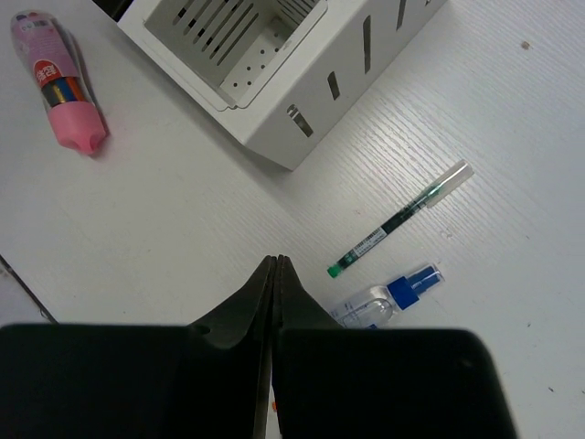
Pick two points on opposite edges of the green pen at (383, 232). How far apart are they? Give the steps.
Real span ~ 14.3 cm
Endpoints: (330, 275), (469, 165)
Span in pixels = sqrt((469 - 330)**2 + (275 - 165)**2) = 177 px
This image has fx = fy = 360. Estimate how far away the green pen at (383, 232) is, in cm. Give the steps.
Depth = focal length * real span / span in pixels = 360 * 14.3 / 177 = 29.1 cm
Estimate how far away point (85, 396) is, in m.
0.030
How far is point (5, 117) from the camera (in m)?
0.385
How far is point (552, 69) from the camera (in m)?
0.269
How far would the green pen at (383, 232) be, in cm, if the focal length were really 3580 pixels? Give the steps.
Depth = focal length * real span / span in pixels = 3580 * 14.3 / 177 = 289.2 cm
